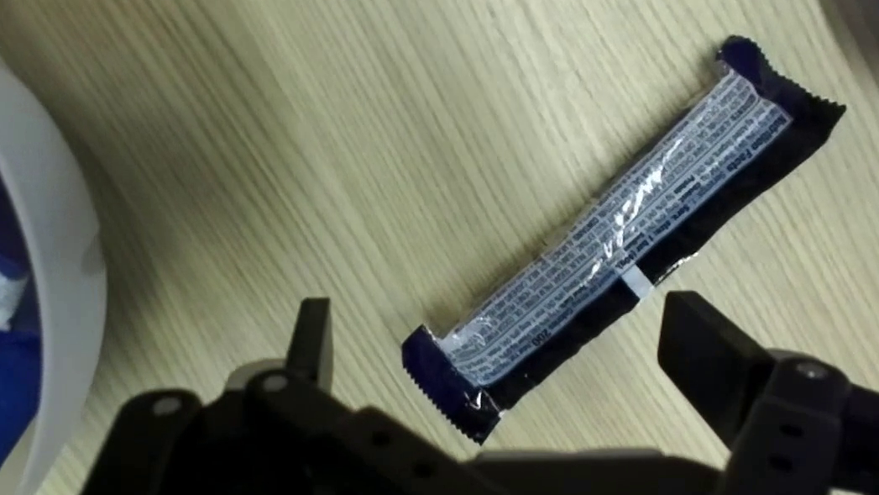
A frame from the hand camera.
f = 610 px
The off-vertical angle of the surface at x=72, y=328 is 14°.
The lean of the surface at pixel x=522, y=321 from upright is 87°.
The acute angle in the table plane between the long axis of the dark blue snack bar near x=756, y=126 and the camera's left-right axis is 44°.
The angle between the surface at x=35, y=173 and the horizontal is 81°.
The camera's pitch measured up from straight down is 11°.
